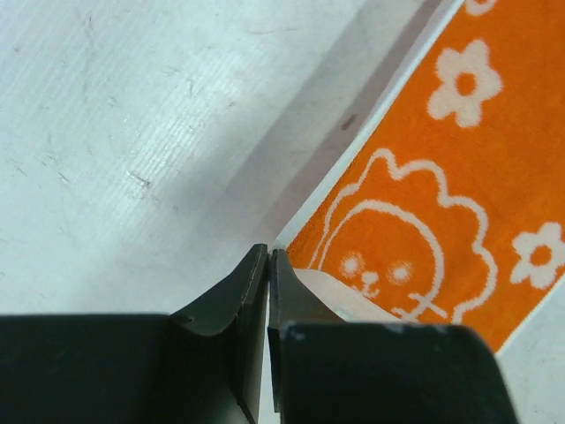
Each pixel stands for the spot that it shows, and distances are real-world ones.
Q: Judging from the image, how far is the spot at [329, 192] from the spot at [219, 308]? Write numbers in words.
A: Fourteen centimetres
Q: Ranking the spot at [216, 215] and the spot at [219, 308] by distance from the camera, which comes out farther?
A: The spot at [216, 215]
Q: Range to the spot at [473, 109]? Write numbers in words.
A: Twenty-one centimetres
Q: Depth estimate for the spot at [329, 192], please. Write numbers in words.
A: Twenty-one centimetres
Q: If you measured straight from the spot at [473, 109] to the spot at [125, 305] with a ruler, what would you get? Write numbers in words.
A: Twenty-five centimetres
